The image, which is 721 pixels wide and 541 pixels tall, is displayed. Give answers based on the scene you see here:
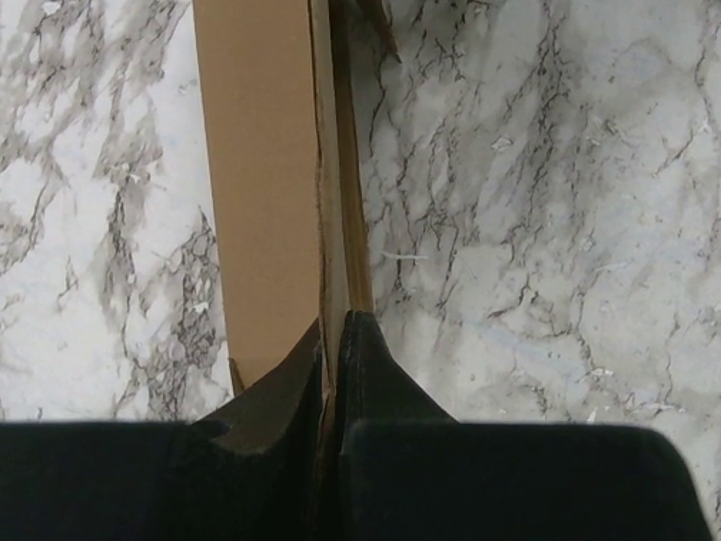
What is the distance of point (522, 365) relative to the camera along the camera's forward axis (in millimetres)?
298

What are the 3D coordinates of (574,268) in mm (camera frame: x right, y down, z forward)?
(112, -1, 291)

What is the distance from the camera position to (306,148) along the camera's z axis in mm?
217

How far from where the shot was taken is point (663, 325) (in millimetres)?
284

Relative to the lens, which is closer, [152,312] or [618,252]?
[618,252]

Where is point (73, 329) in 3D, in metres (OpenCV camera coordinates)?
(-0.174, 0.036, 0.343)

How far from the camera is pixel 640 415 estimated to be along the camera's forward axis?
28.8cm

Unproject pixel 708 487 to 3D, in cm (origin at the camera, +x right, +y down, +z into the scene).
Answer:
(17.9, 11.1, 28.4)

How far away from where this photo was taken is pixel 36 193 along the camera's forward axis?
0.344 metres

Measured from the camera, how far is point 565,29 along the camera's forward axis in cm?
28.6

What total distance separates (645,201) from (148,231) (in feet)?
0.907

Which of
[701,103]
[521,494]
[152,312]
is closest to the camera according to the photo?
[521,494]

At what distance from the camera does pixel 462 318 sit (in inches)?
11.89

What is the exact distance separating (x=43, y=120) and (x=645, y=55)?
1.135 ft

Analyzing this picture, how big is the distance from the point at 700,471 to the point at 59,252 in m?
0.380

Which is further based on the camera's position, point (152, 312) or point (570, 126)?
point (152, 312)

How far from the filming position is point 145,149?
0.330 metres

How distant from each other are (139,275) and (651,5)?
0.317 metres

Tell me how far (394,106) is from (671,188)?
15.0 cm

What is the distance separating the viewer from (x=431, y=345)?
0.306 m

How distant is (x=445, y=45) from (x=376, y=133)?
0.196 ft

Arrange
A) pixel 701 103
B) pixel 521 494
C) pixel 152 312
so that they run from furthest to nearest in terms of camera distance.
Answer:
pixel 152 312, pixel 701 103, pixel 521 494

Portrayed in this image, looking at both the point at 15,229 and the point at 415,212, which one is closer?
the point at 415,212
